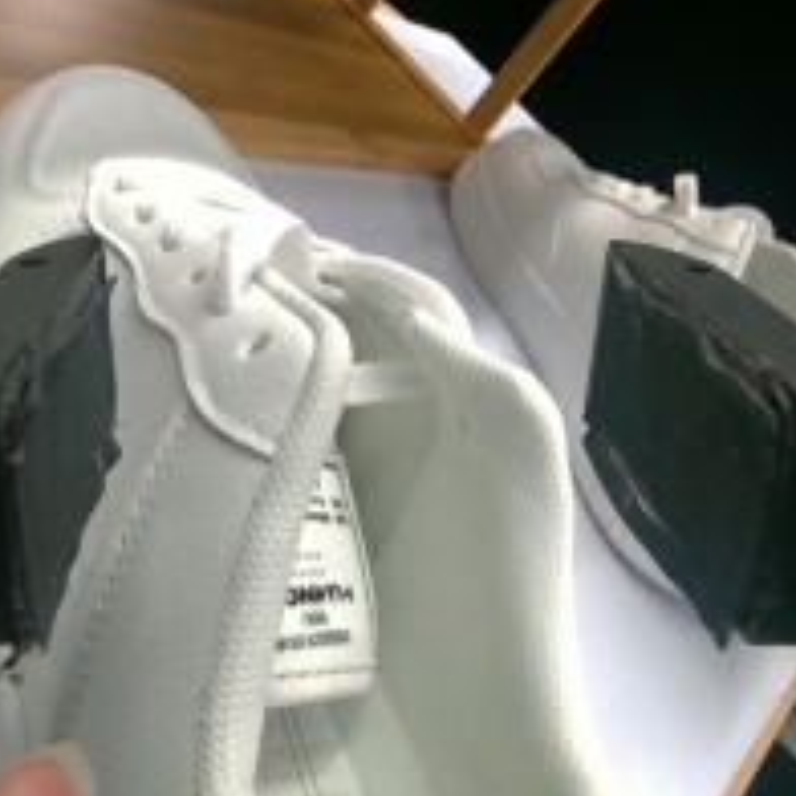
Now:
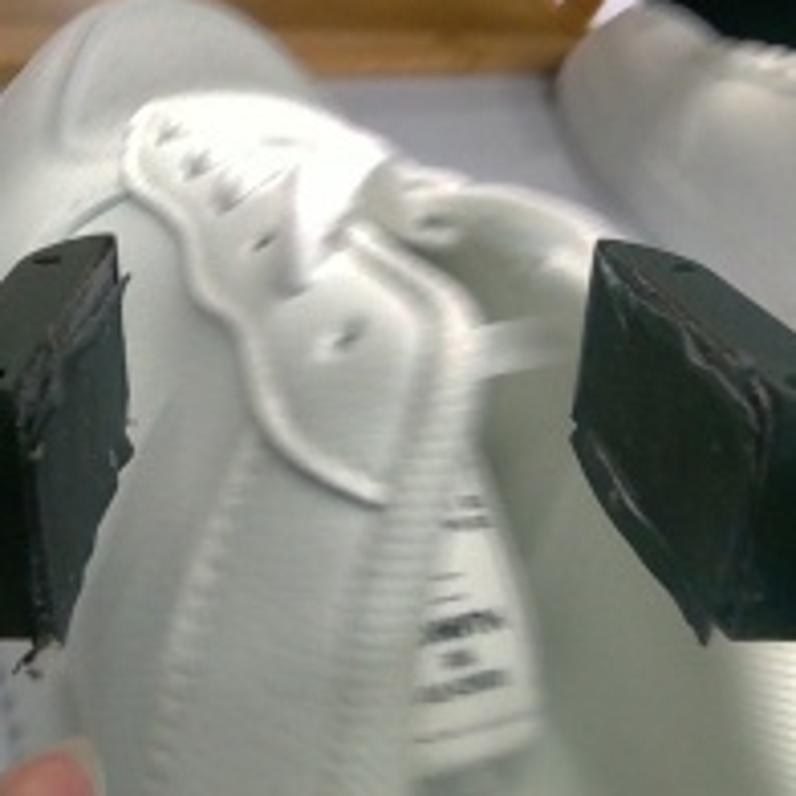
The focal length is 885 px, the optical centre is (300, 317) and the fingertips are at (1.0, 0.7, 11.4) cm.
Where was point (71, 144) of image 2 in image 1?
[37, 184]
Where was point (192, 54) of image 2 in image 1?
[144, 122]
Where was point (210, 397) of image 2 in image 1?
[152, 387]
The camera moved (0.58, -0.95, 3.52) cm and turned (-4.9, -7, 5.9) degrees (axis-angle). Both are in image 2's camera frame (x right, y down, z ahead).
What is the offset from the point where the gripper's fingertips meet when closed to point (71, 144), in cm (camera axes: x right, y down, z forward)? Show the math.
In image 1: (37, 184)
Lens distortion: small
Without the rotation = (37, 184) rotated by (4.9, 7, -5.9) degrees = (132, 133)
Parallax in x = 132 − 71 = 61 px
Pixels from centre = 132 − 300 = -168 px
Depth = (focal length × move right − pixels from centre × move ahead) / parallax = (885 × 0.58 − (-168) × 3.52) / 61 = (513.3 − (-591.36)) / 61 = 1104.66 / 61 = 18.1 cm
Right of the camera = (x − centre x) × depth / focal length = (71 − 300) × 18.1 / 885 = -4.7 cm
Down from the camera = (y − centre y) × depth / focal length = (144 − 317) × 18.1 / 885 = -3.5 cm
Offset = (right, down, depth) − fingertips = (-4.7, -3.5, 18.1) − (1.0, 0.7, 11.4) = (-5.7, -4.2, 6.7) cm
Between the fingers? no
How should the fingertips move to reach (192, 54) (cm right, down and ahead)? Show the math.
In image 1: (144, 122)
Lens distortion: small
Without the rotation = (144, 122) rotated by (4.9, 7, -5.9) degrees = (228, 56)
Parallax in x = 228 − 192 = 36 px
Pixels from centre = 228 − 300 = -72 px
Depth = (focal length × move right − pixels from centre × move ahead) / parallax = (885 × 0.58 − (-72) × 3.52) / 36 = (513.3 − (-253.44)) / 36 = 766.74 / 36 = 21.3 cm
Right of the camera = (x − centre x) × depth / focal length = (192 − 300) × 21.3 / 885 = -2.6 cm
Down from the camera = (y − centre y) × depth / focal length = (54 − 317) × 21.3 / 885 = -6.3 cm
Offset = (right, down, depth) − fingertips = (-2.6, -6.3, 21.3) − (1.0, 0.7, 11.4) = (-3.6, -7.0, 9.9) cm
Between the fingers? no
